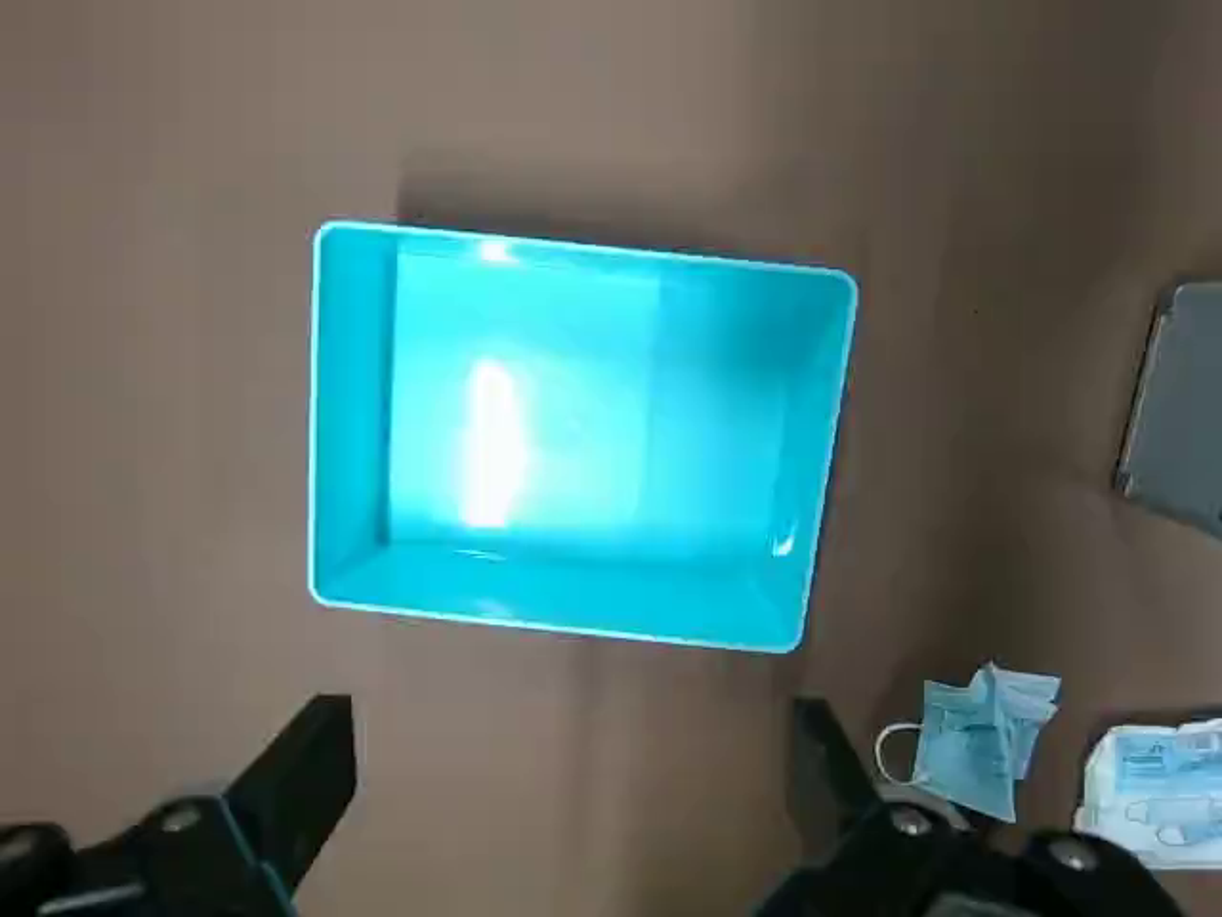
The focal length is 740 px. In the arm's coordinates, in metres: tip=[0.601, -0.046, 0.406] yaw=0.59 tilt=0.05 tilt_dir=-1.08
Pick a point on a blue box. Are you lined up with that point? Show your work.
Blue box: pixel (573, 438)
Spot straight below the gripper: (614, 441)
Gap right in the picture ≈ -0.030 m
Gap up in the picture ≈ 0.002 m
Picture right, in the arm's axes = (cos(yaw), sin(yaw)) = (cos(0.59), sin(0.59)) = (0.831, 0.556)
Picture up, in the arm's axes = (-sin(yaw), cos(yaw)) = (-0.556, 0.831)
Move = gap right × picture right + gap up × picture up = -0.030 × (0.831, 0.556) + 0.002 × (-0.556, 0.831) = (-0.026, -0.015) m
Target = tip + move = (0.601, -0.046) + (-0.026, -0.015) = (0.575, -0.061) m
Distance to move = √((-0.026)² + (-0.015)²) = 0.030 m
Lined up (within 0.02 m)? 0.030 ≥ 0.02, so no
